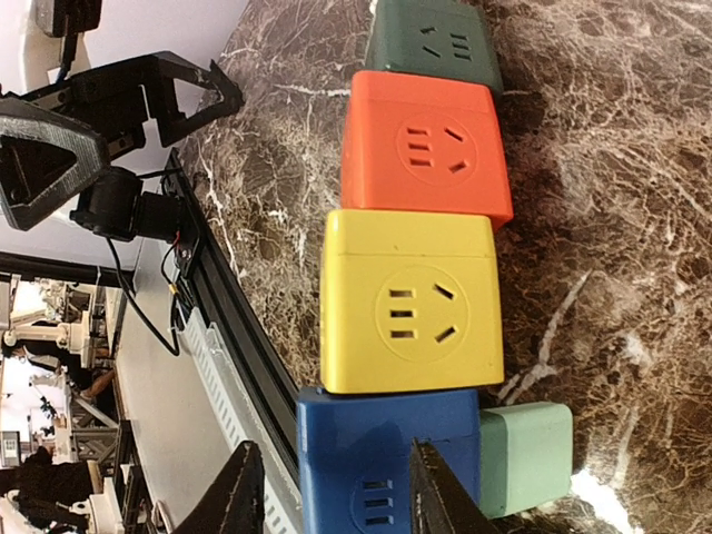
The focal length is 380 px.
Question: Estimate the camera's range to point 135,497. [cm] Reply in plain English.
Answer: The camera sees point 135,497 at a depth of 59.3 cm.

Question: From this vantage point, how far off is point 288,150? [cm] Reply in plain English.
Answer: Seen from the camera, point 288,150 lies at a depth of 32.4 cm.

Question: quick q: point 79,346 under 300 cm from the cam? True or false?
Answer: True.

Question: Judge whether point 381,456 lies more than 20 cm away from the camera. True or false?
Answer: False.

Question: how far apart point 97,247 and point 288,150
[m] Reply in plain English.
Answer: The distance separating point 97,247 and point 288,150 is roughly 0.558 m.

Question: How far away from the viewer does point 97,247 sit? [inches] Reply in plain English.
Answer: Looking through the camera, point 97,247 is about 25.7 in away.

